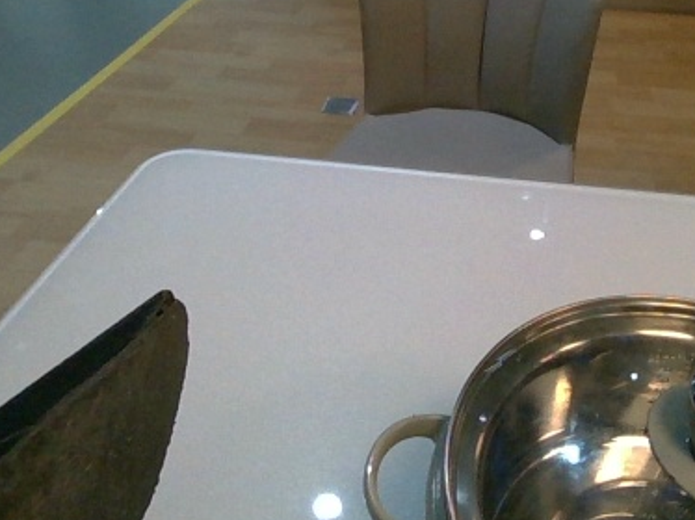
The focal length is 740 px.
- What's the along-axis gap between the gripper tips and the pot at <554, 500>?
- About 18.7 cm.
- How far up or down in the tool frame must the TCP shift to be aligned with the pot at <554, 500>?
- Down 29.8 cm.
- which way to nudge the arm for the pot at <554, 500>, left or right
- Right.
